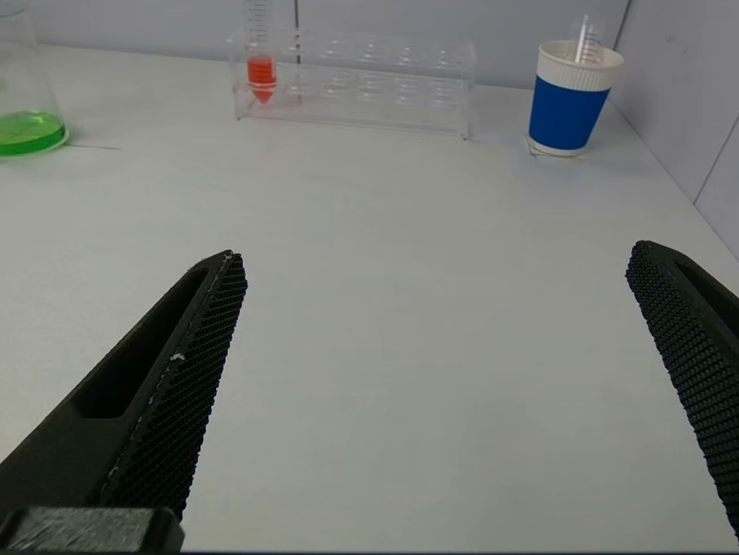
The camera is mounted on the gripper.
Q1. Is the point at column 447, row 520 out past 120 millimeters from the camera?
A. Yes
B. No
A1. A

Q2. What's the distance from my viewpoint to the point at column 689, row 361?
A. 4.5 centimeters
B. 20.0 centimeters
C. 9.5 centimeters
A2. C

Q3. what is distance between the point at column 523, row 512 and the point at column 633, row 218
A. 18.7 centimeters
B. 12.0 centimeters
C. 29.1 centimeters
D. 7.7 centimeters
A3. C

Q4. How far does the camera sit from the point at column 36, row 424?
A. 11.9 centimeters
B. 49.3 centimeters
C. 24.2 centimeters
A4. C

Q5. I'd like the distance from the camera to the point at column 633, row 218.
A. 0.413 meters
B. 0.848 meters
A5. A

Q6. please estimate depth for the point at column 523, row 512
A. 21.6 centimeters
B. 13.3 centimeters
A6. A

